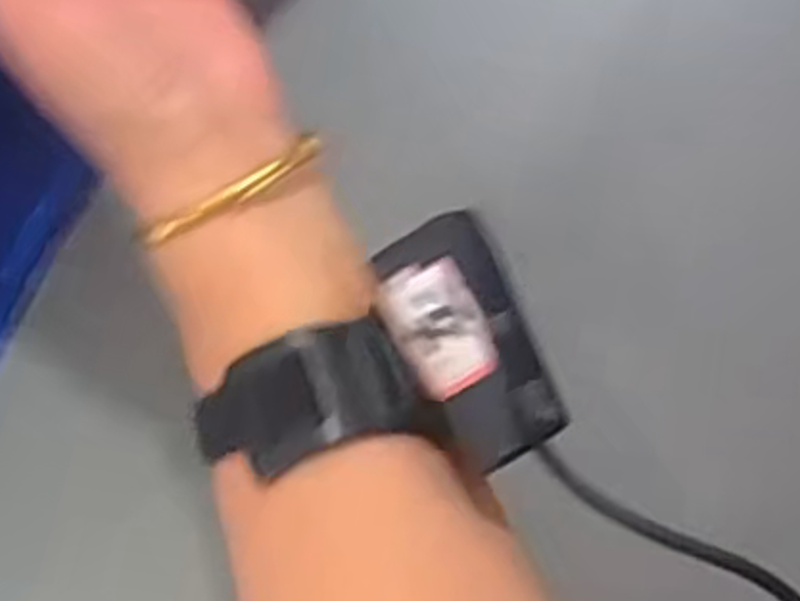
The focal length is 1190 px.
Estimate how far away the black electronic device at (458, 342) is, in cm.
33.6
